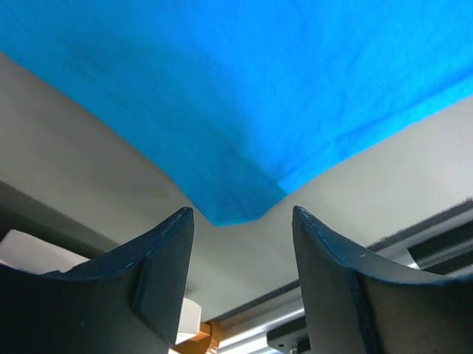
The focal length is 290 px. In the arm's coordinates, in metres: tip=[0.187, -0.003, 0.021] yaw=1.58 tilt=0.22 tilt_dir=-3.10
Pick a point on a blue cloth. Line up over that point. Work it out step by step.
Blue cloth: pixel (245, 96)
Going straight down, the gripper lands at: (242, 202)
Gap right in the image ≈ 0.003 m
Gap up in the image ≈ 0.060 m
Image right, in the arm's axes = (cos(yaw), sin(yaw)) = (cos(1.58), sin(1.58)) = (-0.009, 1.000)
Image up, in the arm's axes = (-sin(yaw), cos(yaw)) = (-1.000, -0.009)
Move = gap right · image right + gap up · image up = 0.003 · (-0.009, 1.000) + 0.060 · (-1.000, -0.009) = (-0.060, 0.002) m
Goal = tip + move = (0.187, -0.003) + (-0.060, 0.002) = (0.127, -0.001) m
Distance to move = √((-0.060)² + 0.002²) = 0.060 m
Already lined up (within 0.02 m)? 0.060 ≥ 0.02, so no
